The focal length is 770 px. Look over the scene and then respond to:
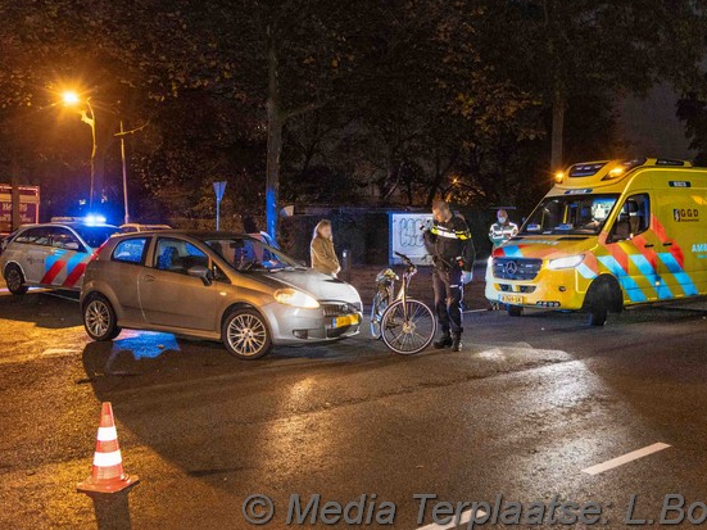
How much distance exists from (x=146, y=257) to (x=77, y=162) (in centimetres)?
4273

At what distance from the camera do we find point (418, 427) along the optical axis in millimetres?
6275

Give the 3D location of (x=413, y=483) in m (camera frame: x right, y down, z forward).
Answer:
(0.39, 1.42, 4.99)

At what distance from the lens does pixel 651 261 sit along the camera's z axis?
484 inches

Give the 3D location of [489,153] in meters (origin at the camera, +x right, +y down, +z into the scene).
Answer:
(7.09, -5.82, 39.77)

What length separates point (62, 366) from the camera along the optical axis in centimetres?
908

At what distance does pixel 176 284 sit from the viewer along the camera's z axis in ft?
31.9

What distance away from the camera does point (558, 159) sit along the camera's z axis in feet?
78.7

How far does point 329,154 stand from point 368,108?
510 inches

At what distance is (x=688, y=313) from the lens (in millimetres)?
13547

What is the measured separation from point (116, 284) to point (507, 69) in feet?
51.9

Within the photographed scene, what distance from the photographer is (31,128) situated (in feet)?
115

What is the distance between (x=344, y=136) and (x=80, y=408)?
3115 cm

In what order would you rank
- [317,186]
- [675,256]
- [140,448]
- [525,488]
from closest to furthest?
[525,488] < [140,448] < [675,256] < [317,186]

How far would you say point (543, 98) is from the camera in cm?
2351

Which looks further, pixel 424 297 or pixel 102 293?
pixel 424 297

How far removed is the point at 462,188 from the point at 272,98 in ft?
84.6

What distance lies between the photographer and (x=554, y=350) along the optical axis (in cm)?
974

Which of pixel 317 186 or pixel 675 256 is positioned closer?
pixel 675 256

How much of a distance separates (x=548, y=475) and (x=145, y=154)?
119 ft

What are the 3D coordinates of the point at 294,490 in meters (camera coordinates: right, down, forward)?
(-0.37, 1.43, 4.88)

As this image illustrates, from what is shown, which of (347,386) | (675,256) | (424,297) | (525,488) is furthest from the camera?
(424,297)
